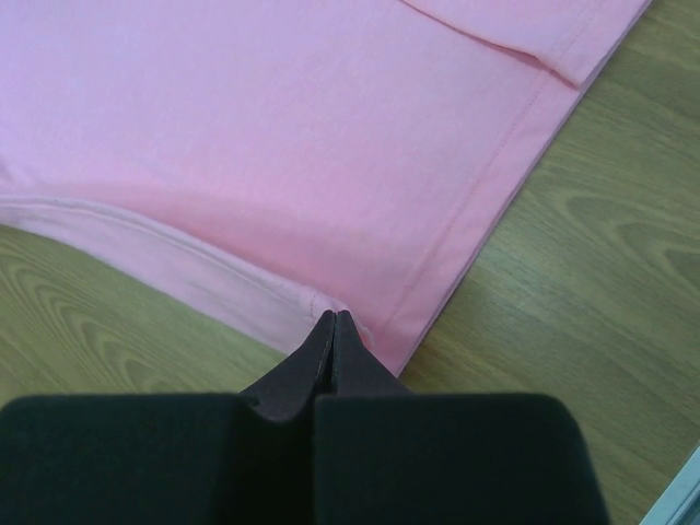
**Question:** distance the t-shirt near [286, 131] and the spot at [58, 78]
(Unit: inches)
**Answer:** Approx. 6.9 inches.

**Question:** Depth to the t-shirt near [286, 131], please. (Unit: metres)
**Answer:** Approx. 0.249 metres.

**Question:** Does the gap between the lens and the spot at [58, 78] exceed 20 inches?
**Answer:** No.

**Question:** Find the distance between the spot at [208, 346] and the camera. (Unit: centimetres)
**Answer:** Approx. 25.7 centimetres.

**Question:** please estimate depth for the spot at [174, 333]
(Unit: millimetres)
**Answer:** Approx. 263 millimetres.

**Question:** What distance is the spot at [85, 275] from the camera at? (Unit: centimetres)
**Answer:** Approx. 28.1 centimetres.

